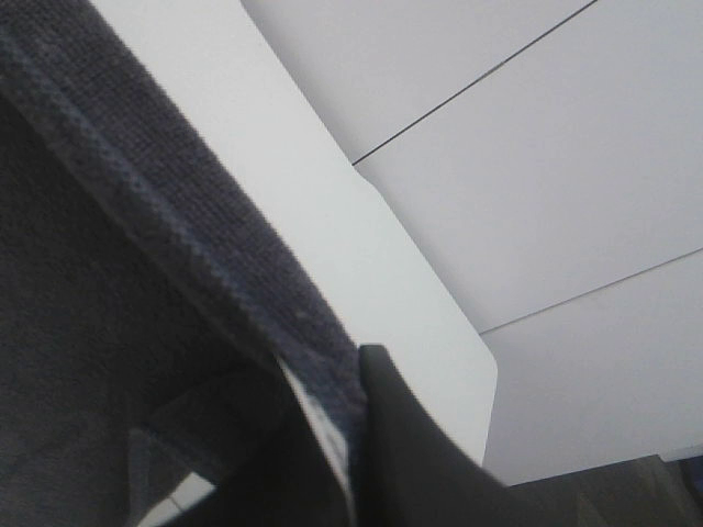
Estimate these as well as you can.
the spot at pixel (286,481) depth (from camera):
7 centimeters
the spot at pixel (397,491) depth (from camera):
7 centimeters
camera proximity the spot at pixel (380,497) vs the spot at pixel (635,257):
the spot at pixel (380,497)
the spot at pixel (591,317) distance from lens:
87 centimeters
